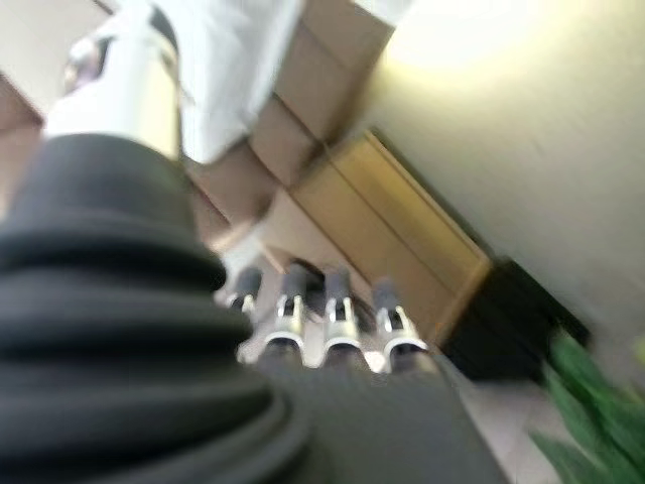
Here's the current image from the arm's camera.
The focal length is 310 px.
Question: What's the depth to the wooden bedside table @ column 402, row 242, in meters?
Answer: I'd estimate 0.677 m.

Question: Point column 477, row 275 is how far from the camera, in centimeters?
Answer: 69.8 cm, roughly.

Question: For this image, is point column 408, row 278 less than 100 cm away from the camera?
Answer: Yes

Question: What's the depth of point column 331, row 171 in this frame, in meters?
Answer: Around 0.687 m.

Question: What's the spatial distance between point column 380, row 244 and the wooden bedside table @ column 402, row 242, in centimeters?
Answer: Estimated: 5.4 cm.

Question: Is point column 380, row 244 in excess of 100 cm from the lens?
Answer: No

